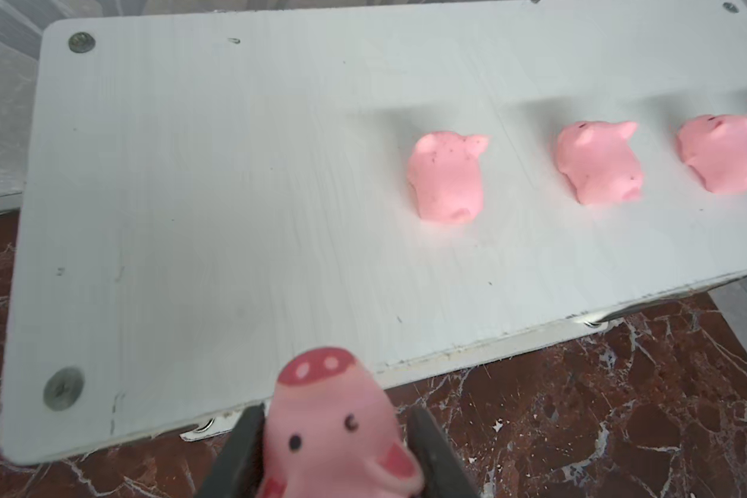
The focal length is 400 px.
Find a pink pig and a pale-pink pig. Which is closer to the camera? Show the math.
Pink pig: at (343, 478), depth ~ 7.5 cm
Pale-pink pig: at (596, 161), depth ~ 19.9 cm
Depths: 7.5 < 19.9
Answer: pink pig
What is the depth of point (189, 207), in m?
0.179
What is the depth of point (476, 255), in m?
0.189
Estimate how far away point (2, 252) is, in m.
0.497
